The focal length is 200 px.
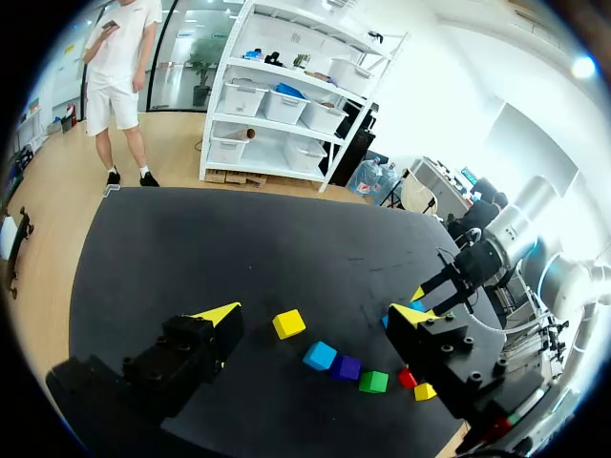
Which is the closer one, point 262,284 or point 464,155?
point 262,284

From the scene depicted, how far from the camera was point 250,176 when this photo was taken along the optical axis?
1.596 meters

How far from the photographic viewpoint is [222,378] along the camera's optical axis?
17.9cm

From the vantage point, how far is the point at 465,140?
2.594m

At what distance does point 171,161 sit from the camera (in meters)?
1.412

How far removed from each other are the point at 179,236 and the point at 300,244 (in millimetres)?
221

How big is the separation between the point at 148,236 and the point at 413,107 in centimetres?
307.5

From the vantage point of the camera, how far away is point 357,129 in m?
1.674

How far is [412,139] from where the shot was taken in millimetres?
2553

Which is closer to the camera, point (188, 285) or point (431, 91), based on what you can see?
point (188, 285)

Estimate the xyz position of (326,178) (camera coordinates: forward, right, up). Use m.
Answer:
(1.870, 0.117, 0.519)

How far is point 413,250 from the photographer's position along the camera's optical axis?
0.541 metres

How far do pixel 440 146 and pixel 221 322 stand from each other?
370.5cm

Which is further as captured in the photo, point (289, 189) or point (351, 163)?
point (351, 163)

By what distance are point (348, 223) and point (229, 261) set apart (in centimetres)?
30.3

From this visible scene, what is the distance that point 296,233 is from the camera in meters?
0.395

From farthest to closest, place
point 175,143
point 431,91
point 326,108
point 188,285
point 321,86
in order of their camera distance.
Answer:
point 431,91 → point 175,143 → point 326,108 → point 321,86 → point 188,285

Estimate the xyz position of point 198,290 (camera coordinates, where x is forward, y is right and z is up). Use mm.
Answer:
(240, -163, -80)

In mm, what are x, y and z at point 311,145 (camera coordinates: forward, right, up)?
(1777, -28, 831)

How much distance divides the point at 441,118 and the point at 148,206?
351.4 cm

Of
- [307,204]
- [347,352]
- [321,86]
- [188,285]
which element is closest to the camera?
[188,285]

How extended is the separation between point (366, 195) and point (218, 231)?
6.941ft

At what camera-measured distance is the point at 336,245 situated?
42.0cm
